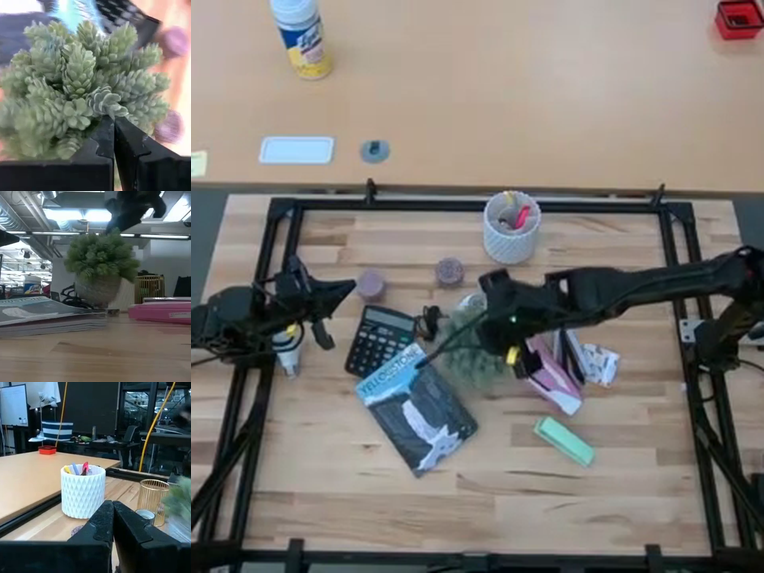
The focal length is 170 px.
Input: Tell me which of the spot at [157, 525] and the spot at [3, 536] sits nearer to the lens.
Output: spot at [3, 536]
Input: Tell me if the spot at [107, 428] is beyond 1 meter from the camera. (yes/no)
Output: Yes
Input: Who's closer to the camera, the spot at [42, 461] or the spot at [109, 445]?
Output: spot at [42, 461]
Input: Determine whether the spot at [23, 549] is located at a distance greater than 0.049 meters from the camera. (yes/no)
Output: No
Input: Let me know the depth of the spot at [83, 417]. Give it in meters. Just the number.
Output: 2.37
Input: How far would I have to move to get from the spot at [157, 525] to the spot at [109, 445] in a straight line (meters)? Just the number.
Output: 1.74
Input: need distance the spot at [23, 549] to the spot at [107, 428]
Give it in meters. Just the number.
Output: 2.36
